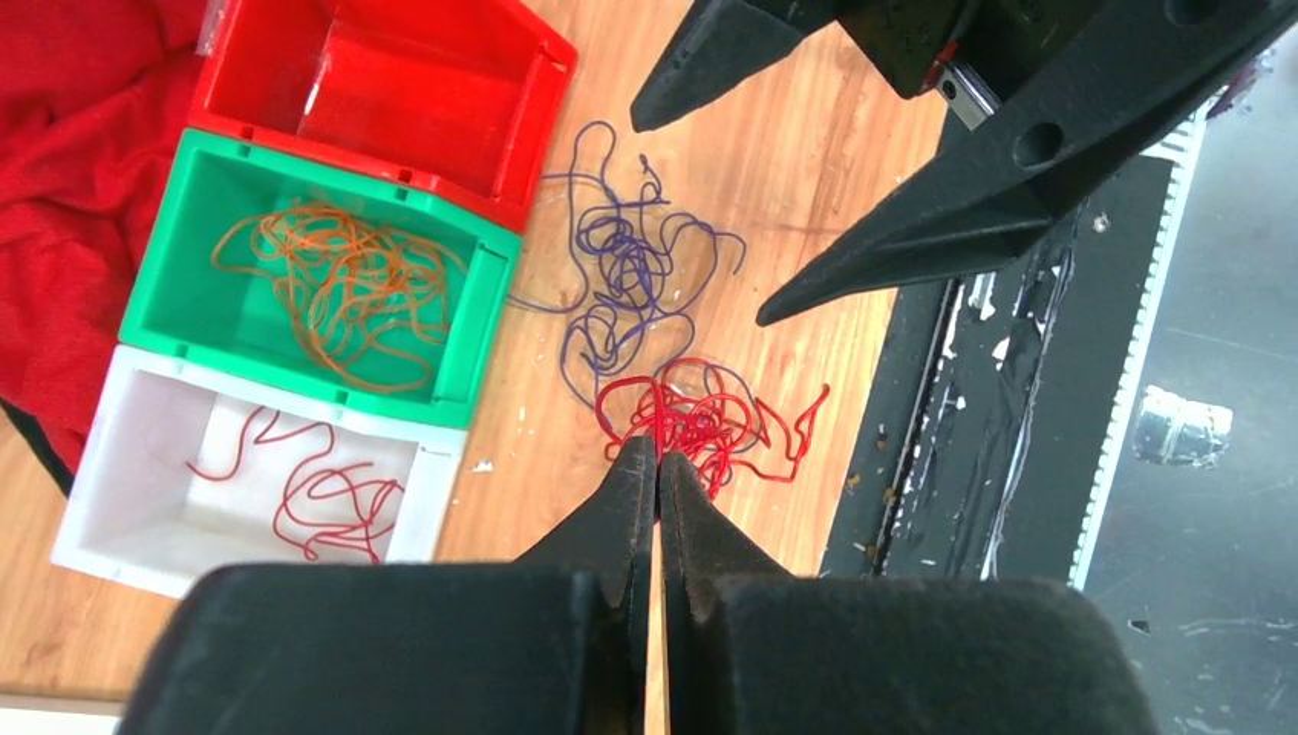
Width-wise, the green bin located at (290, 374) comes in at 12 cm.
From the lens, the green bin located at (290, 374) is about 35 cm away.
